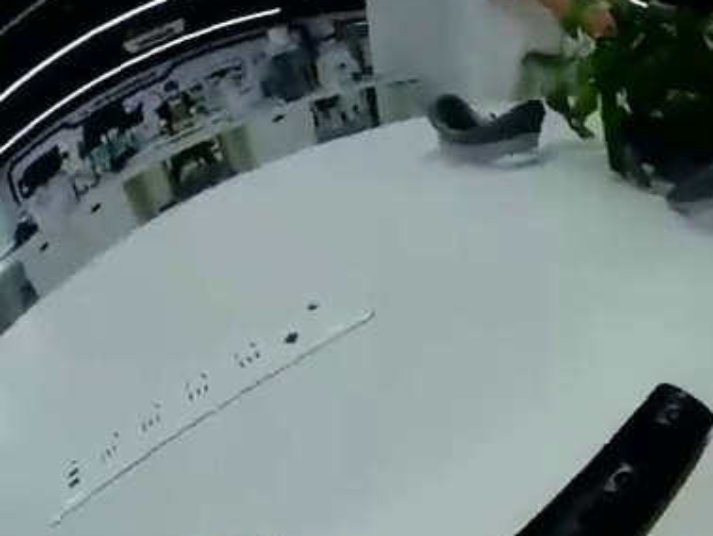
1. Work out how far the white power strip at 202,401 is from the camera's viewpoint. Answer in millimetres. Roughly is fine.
253
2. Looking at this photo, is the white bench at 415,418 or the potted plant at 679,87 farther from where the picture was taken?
potted plant
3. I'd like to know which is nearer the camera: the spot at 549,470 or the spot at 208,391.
spot at 549,470
